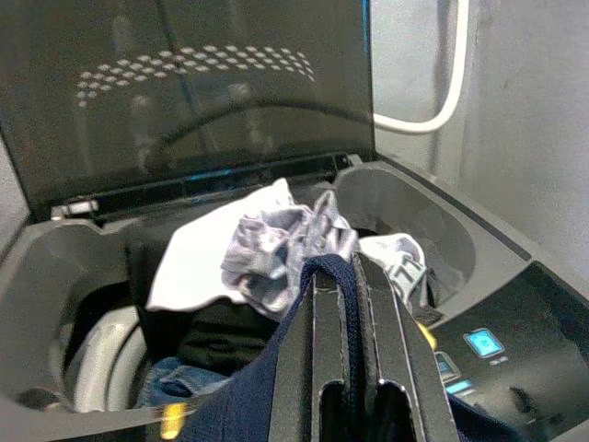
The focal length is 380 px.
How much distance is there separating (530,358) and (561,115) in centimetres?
58.3

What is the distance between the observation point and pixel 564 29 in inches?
24.15

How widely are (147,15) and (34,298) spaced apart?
33.1 centimetres

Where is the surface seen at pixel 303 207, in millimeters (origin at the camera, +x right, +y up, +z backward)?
(5, 14, -404)

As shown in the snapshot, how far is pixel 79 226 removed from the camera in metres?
0.45

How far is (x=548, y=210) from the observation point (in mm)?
708

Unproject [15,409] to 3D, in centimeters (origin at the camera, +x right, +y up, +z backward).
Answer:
(-19.5, -12.9, -25.9)

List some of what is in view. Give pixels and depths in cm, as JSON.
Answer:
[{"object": "navy cloth", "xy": [336, 277], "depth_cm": 9.1}, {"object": "grey-white garment", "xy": [268, 243], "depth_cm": 37.2}]

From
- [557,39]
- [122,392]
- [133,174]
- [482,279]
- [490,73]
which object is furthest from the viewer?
[490,73]

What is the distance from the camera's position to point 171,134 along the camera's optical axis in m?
0.49

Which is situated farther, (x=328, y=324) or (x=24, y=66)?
(x=24, y=66)

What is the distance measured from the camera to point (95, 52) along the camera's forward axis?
0.43m

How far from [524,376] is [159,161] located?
1.494ft

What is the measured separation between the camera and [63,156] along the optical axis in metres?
0.46

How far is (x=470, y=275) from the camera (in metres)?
0.35

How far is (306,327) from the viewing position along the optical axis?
0.08 meters

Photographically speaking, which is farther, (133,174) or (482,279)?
(133,174)

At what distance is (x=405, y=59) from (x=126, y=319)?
655 millimetres
